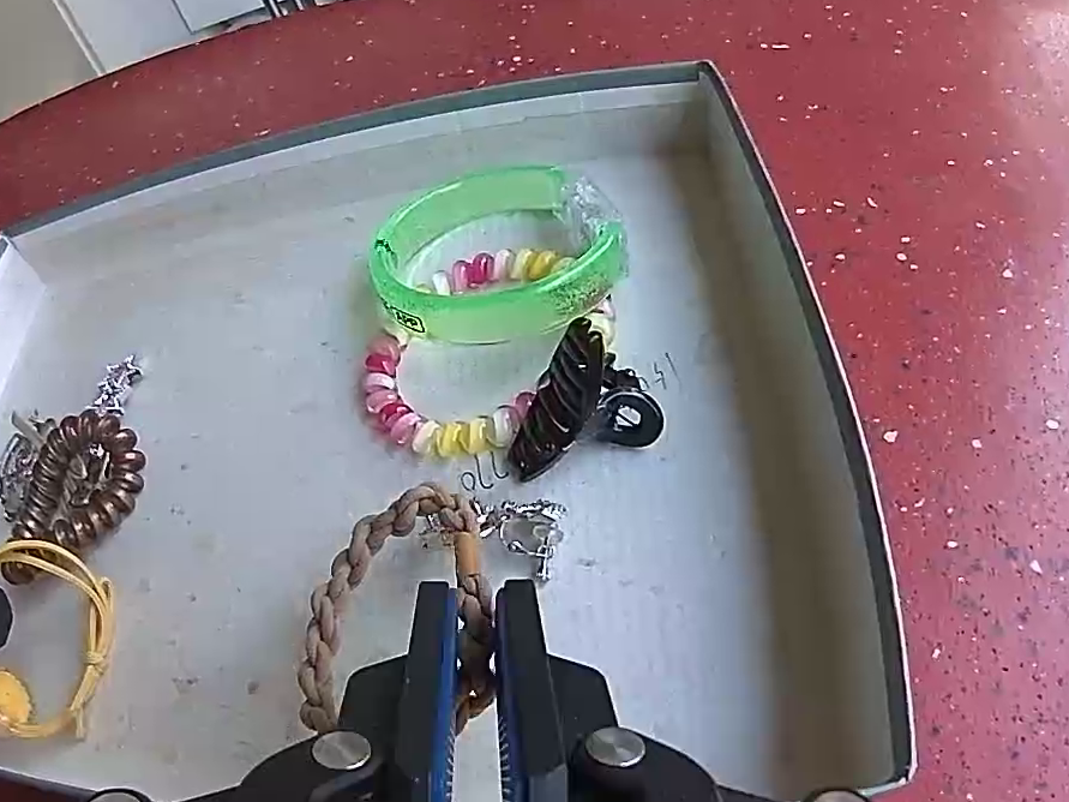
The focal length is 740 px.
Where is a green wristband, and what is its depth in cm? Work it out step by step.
Location: (504, 312)
Edge pixels: (371, 280), (623, 230)
Size in pixels = sqrt((623 - 371)**2 + (280 - 230)**2) = 257 px
Real size ~ 7.0 cm
Distance = focal length * real size / size in pixels = 740 * 7.0 / 257 = 20.2 cm
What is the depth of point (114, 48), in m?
0.856
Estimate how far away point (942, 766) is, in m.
0.122
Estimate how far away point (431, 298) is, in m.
0.189
